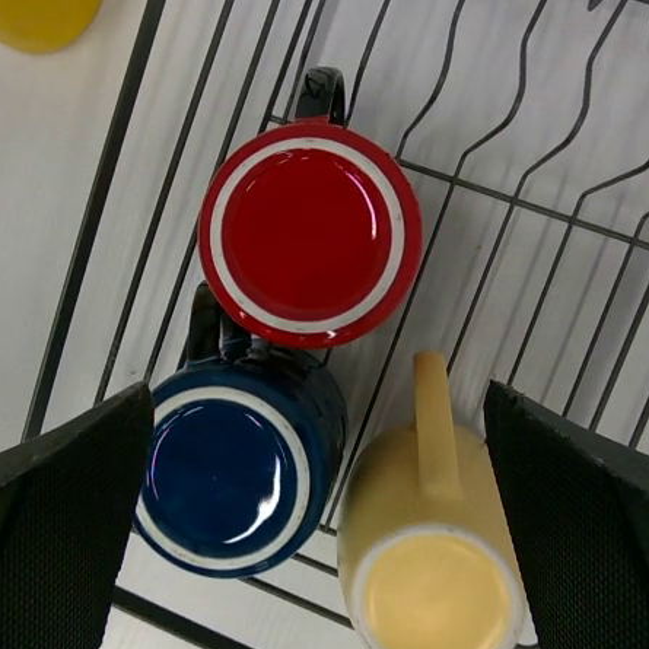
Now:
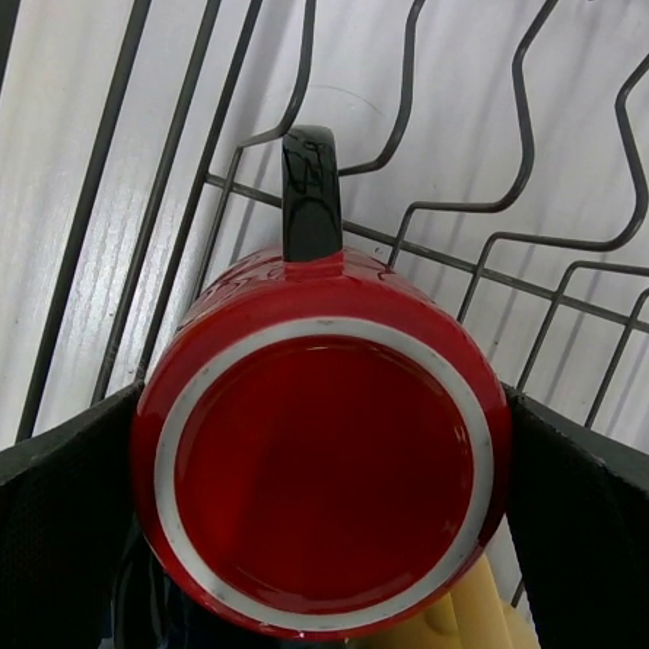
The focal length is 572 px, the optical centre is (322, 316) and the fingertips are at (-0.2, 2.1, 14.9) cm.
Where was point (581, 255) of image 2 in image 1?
[534, 168]
